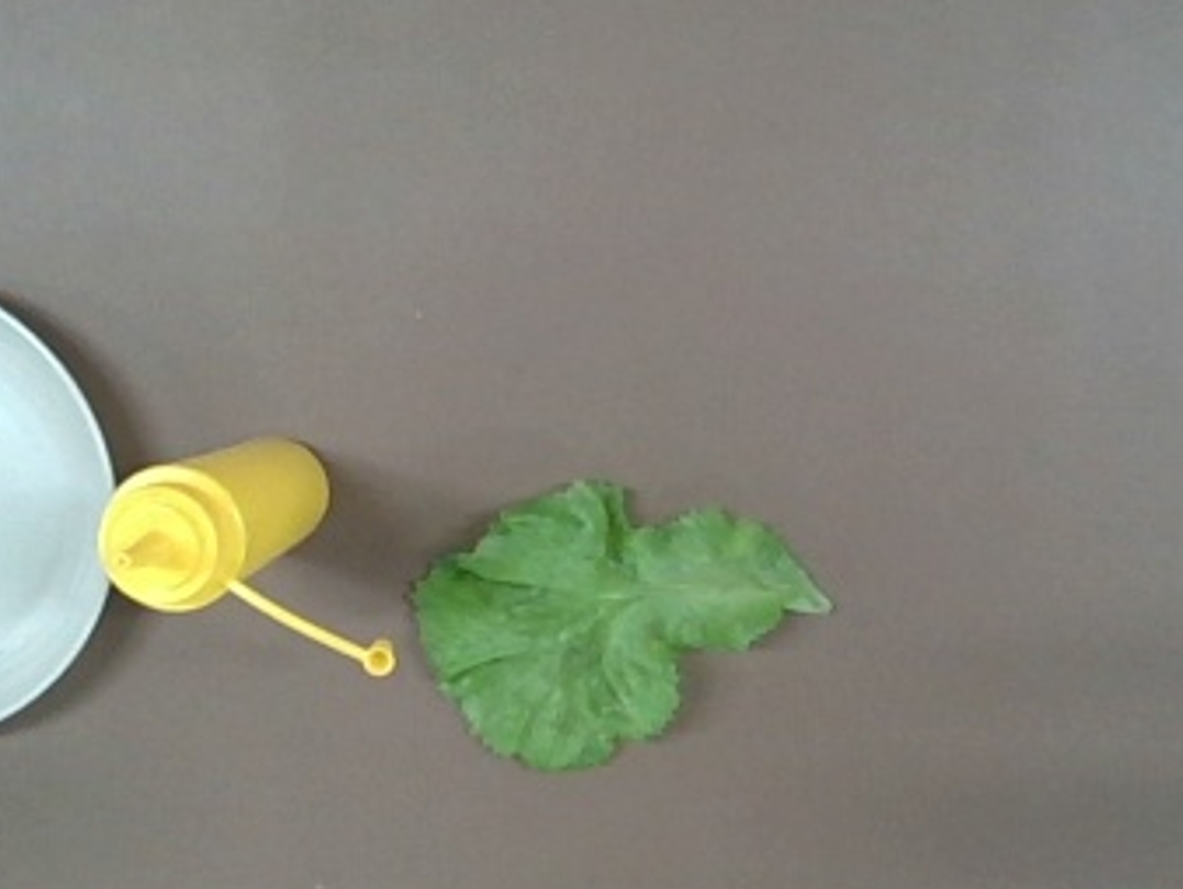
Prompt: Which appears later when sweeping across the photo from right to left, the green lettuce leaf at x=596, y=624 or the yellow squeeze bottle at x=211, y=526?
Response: The yellow squeeze bottle.

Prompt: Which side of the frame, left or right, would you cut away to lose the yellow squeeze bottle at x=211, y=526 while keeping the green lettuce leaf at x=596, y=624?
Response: Left.

